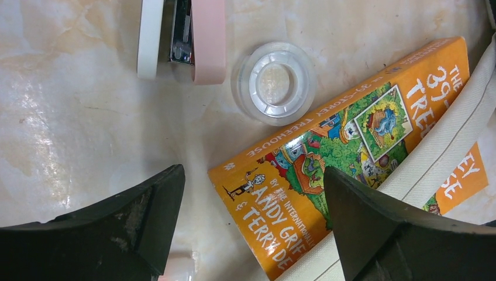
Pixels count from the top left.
(1) Should you shift left or right to be lined up with the orange book at (358, 134)?
Solution: right
(2) Ignoring left-right and up-down, how far ahead of the fingers along the gripper's axis is the orange book at (358, 134)? Give it in millimetres. Just the number.
Solution: 26
